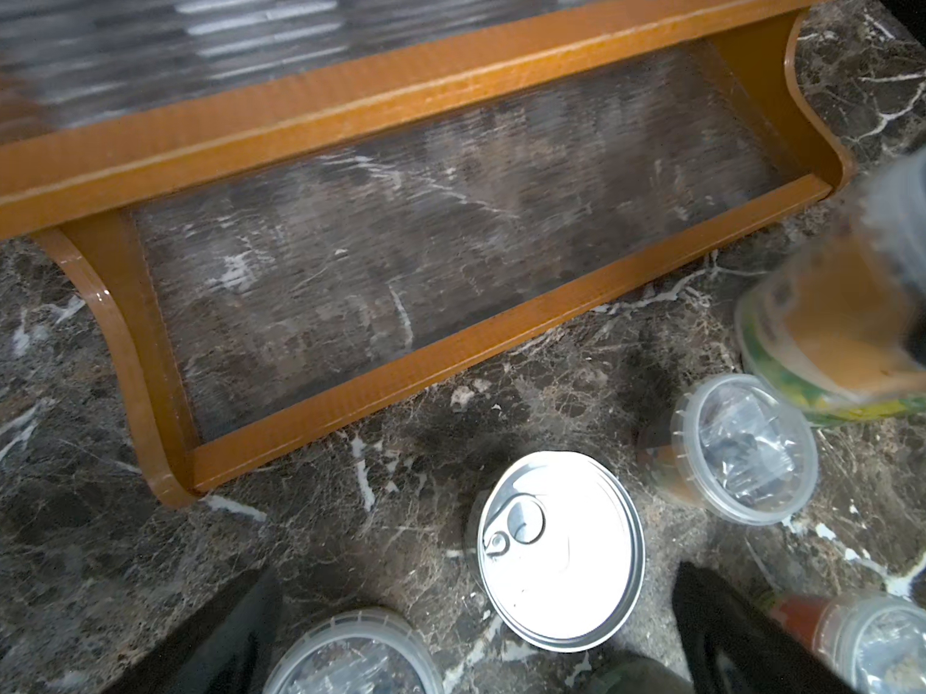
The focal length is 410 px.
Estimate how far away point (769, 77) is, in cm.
32.7
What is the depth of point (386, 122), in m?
0.118
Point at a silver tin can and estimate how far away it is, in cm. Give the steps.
Position in the image: (556, 539)
Endpoints: (485, 590), (635, 512)
Apparent span = √((635 - 485)² + (590 - 512)²) = 169 px
Real span ≈ 7.5 cm
Depth = focal length × real span / apparent span = 410 × 7.5 / 169 = 18.2 cm
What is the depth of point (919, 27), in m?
0.491
